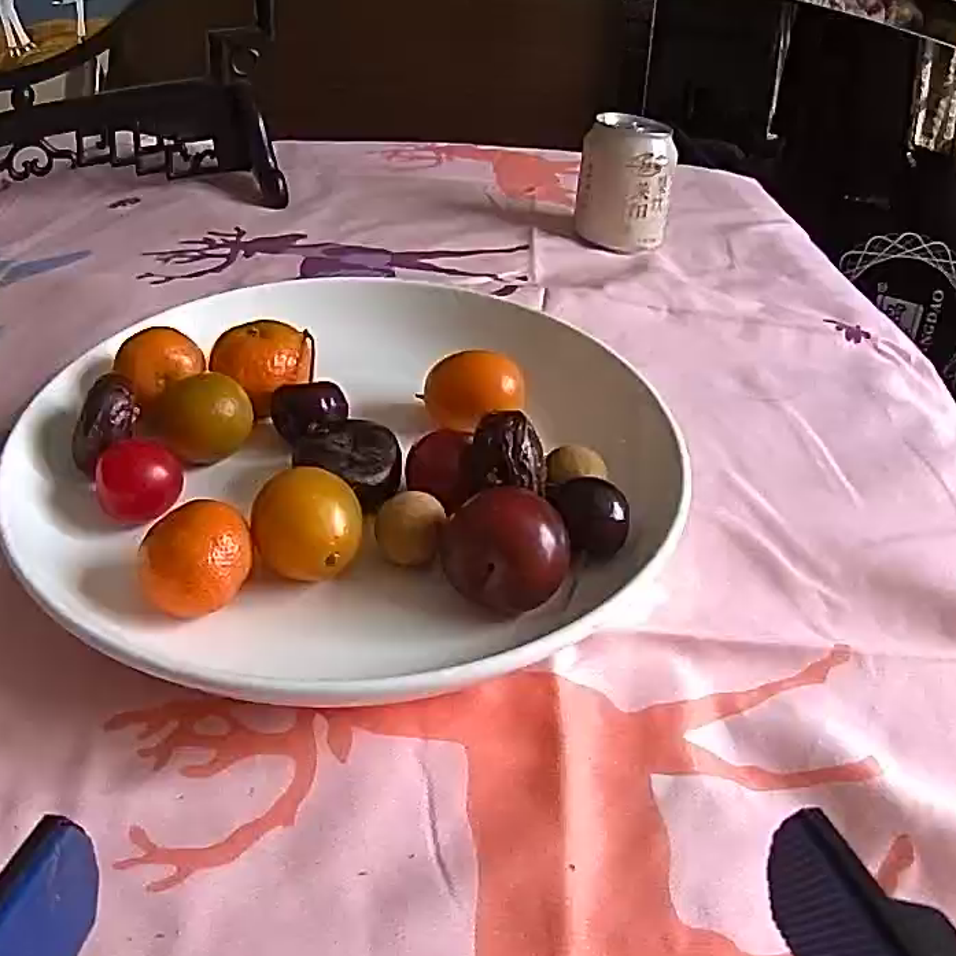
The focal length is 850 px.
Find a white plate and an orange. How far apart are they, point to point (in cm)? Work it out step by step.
White plate: pixel (377, 634), depth ≈ 26.8 cm
Orange: pixel (194, 560), depth ≈ 25.1 cm
Difference across the image ≈ 6.0 cm
Depth difference = 26.8 - 25.1 = 1.7 cm
Straight-line distance = sqrt(difference across the image^2 + depth difference^2) = sqrt(6.0^2 + 1.7^2) = 6.2 cm
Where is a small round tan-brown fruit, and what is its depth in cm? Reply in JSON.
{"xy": [408, 528], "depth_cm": 28.0}
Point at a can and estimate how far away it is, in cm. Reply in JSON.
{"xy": [628, 157], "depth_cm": 49.4}
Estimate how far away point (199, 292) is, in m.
0.443
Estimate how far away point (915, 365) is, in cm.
43.1
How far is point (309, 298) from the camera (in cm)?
39.2
